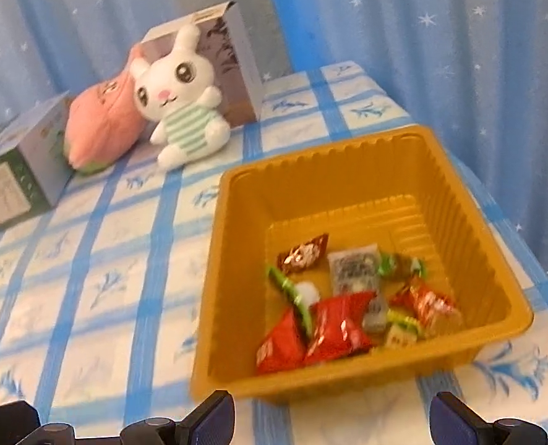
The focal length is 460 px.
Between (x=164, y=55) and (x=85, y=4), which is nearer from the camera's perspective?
(x=164, y=55)

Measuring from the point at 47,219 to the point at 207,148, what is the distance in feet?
0.966

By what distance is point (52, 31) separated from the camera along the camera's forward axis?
0.932 m

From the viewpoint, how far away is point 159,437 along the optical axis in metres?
0.085

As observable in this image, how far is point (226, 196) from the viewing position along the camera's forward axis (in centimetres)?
44.8

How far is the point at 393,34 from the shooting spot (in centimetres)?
80.5

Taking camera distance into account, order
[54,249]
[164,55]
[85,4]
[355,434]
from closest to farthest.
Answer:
[355,434], [54,249], [164,55], [85,4]

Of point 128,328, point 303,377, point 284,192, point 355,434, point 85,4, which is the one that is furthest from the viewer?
point 85,4

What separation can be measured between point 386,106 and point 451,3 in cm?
29.7

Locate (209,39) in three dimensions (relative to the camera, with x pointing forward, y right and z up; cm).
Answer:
(64.6, -9.9, 27.2)

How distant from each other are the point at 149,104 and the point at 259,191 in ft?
0.874

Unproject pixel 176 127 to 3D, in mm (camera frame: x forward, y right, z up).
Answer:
(642, -139, 137)

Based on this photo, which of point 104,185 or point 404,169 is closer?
point 404,169

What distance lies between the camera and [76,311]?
0.492 m

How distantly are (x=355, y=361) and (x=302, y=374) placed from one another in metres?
0.032

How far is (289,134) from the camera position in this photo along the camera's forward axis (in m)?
0.659

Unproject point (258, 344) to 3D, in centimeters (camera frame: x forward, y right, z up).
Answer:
(36.5, -1.3, -9.8)

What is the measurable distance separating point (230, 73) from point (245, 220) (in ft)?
1.031

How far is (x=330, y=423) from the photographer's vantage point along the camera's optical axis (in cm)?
29.9

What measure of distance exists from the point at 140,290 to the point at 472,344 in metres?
0.355

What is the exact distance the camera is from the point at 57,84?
1.000 meters

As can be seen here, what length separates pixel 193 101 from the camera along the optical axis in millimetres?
630

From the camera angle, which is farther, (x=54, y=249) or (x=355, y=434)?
(x=54, y=249)
